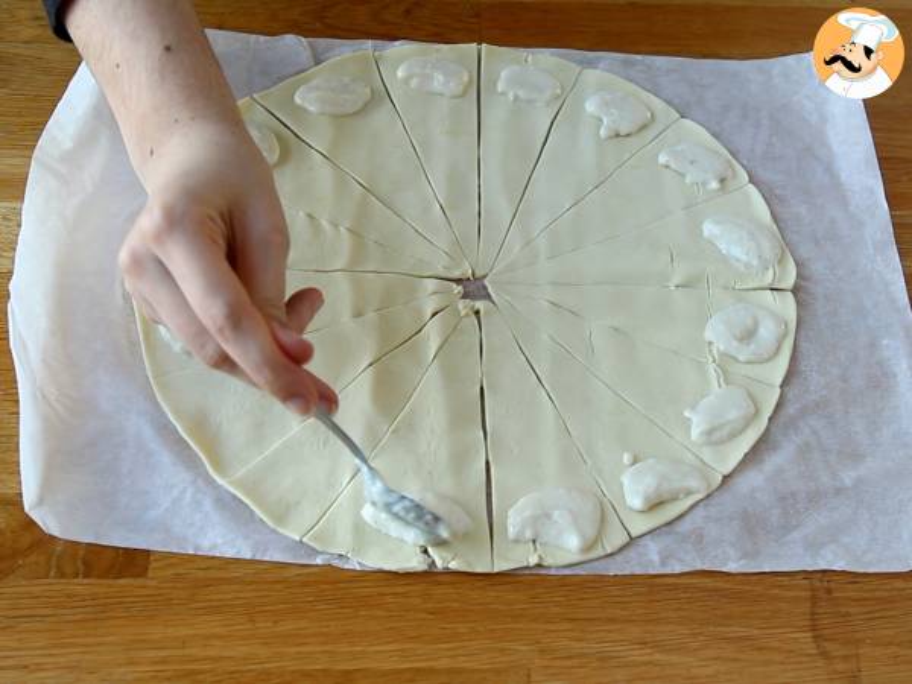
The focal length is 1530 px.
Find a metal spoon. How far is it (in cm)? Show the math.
Location: (386, 493)
Edge pixels: (313, 414), (441, 541)
Apparent size = √((441 − 313)² + (541 − 414)²) = 180 px
Actual size ≈ 8.0 cm
Depth = focal length × actual size ÷ apparent size = 1530 × 8.0 ÷ 180 = 68.0 cm
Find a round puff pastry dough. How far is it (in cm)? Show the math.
Location: (517, 350)
Edge pixels: (157, 391), (777, 236)
Apparent size = √((777 − 157)² + (391 − 236)²) = 639 px
Actual size ≈ 31.5 cm
Depth = focal length × actual size ÷ apparent size = 1530 × 31.5 ÷ 639 = 75.4 cm
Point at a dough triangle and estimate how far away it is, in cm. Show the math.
Location: (665, 253)
Edge pixels: (491, 277), (780, 237)
Apparent size = √((780 − 491)² + (277 − 237)²) = 292 px
Actual size ≈ 14.7 cm
Depth = focal length × actual size ÷ apparent size = 1530 × 14.7 ÷ 292 = 77.0 cm
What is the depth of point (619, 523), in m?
0.689
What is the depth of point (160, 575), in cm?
66.2
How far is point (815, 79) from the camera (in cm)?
84.6
